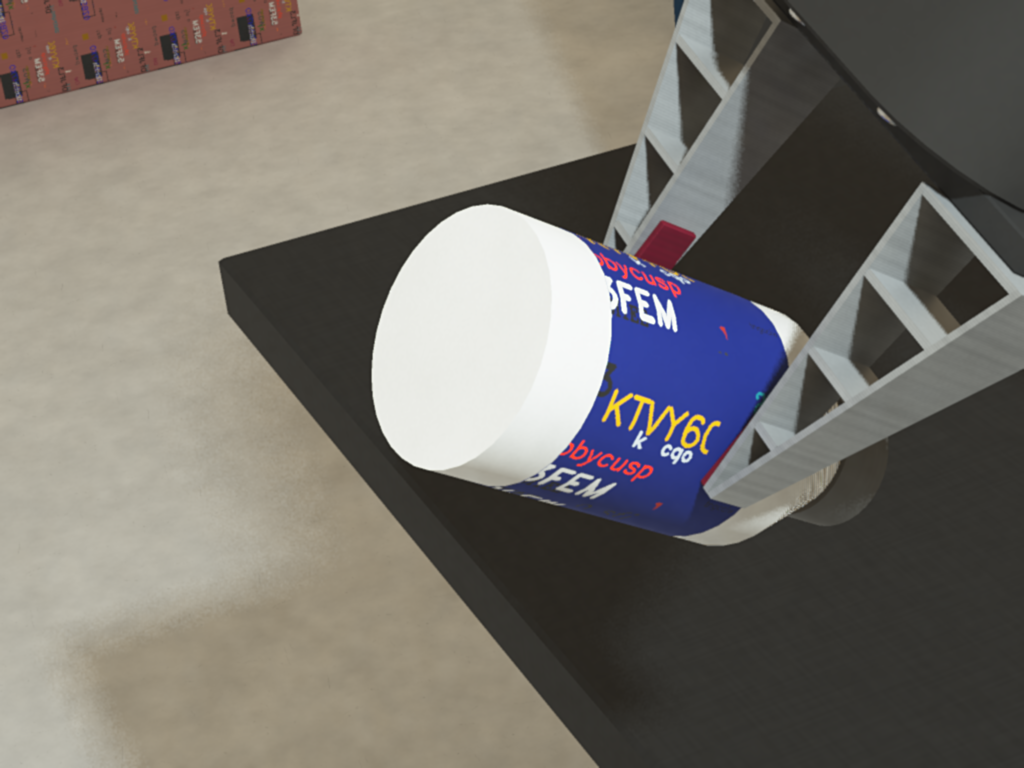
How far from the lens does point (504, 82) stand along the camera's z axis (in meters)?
3.452

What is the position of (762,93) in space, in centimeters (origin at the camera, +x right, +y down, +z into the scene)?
(5.0, -5.8, 44.3)

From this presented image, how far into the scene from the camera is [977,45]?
0.381m

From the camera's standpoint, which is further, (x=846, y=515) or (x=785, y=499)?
(x=846, y=515)

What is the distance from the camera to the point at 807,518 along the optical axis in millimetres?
476

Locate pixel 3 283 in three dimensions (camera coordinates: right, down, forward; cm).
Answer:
(-68.7, -13.6, 298.8)

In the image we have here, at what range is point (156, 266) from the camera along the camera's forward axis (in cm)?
298.6

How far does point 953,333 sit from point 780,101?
8.2 cm

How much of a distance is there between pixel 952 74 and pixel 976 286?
507mm

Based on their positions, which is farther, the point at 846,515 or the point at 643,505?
the point at 846,515

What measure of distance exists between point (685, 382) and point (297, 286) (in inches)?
21.21

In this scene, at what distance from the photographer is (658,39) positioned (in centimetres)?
355.0

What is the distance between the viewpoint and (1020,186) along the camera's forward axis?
38.9 centimetres

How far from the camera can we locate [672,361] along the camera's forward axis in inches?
16.38

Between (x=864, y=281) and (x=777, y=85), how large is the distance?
58 millimetres

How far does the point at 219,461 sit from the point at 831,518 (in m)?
2.074

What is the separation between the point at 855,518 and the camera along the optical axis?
2.433 feet

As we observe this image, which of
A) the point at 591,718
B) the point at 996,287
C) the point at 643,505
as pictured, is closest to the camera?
the point at 643,505

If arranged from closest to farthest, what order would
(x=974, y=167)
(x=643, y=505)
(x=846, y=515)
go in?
(x=974, y=167)
(x=643, y=505)
(x=846, y=515)

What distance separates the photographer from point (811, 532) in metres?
0.737

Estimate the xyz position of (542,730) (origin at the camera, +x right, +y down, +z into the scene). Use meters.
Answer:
(0.028, 0.317, 2.022)

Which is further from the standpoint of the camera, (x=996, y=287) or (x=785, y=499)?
(x=996, y=287)

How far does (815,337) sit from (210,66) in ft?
10.912
